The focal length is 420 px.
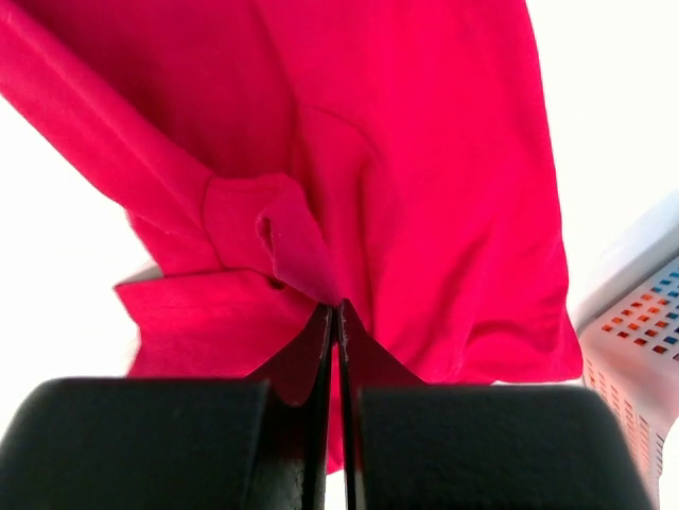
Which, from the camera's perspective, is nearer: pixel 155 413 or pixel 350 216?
pixel 155 413

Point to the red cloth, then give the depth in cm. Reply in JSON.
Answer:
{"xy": [423, 159], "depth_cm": 22.6}

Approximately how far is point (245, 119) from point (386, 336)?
147 mm

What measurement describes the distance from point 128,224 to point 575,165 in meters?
0.271

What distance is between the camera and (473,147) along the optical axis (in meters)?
0.233

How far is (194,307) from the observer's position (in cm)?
20.3

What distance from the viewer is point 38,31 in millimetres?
146

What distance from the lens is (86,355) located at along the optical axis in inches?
7.94

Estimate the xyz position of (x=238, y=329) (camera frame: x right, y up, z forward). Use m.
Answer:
(-0.052, -0.038, 0.211)

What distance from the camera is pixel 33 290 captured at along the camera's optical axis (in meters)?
0.182

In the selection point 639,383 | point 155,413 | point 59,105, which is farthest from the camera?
point 639,383

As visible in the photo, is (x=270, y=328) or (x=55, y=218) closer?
(x=55, y=218)

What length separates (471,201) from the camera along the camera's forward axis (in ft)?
0.797

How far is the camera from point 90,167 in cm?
16.9

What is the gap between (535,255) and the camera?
26.8cm

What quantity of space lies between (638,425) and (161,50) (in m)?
0.358

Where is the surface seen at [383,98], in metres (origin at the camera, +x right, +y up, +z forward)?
(0.021, 0.076, 0.202)

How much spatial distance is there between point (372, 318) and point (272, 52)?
0.496 feet
